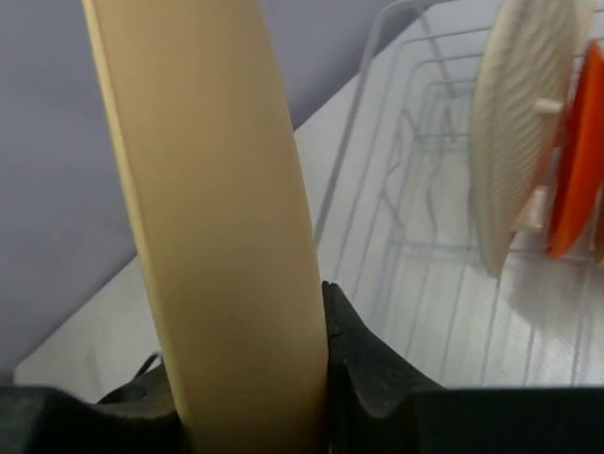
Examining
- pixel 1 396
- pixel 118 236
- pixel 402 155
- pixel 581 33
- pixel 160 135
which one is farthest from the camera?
pixel 118 236

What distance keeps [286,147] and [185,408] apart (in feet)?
0.131

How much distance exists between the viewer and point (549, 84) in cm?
26.2

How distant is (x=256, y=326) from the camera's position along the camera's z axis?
2.87 inches

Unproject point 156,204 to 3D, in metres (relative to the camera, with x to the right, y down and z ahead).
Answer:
(-0.018, -0.003, 0.065)

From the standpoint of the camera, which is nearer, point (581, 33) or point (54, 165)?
point (581, 33)

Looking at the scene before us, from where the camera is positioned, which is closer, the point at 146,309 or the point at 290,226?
the point at 290,226

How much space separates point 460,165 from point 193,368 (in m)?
0.440

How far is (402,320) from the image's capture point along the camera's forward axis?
0.439 m

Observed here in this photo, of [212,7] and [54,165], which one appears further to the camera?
[54,165]

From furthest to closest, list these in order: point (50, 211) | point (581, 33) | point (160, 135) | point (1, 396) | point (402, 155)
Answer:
1. point (50, 211)
2. point (402, 155)
3. point (581, 33)
4. point (160, 135)
5. point (1, 396)

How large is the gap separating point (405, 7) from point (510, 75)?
22.9 cm

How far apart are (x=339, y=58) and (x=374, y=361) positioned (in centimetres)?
56.1

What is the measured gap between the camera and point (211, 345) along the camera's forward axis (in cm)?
7.0

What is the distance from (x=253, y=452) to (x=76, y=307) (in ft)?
2.247

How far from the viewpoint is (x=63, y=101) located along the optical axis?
50.6cm

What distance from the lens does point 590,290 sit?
369 millimetres

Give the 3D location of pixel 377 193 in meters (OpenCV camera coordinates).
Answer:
(0.075, -0.033, 0.511)

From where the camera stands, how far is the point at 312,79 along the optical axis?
607 millimetres

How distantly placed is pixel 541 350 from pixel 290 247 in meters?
0.352

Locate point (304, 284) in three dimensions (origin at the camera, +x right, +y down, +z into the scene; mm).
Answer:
(0, 9, 81)

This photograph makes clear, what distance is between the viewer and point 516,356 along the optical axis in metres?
0.379

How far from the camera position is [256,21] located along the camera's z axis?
0.079m
